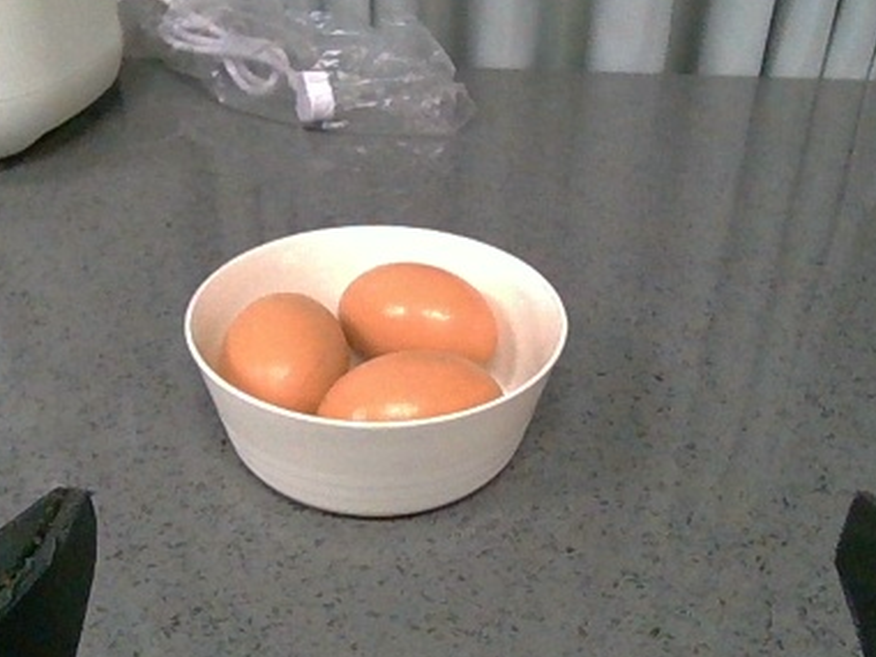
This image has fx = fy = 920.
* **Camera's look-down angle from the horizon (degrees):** 31
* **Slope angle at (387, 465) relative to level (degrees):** 73
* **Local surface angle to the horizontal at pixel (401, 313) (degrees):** 40
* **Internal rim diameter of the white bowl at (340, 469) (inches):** 4.4
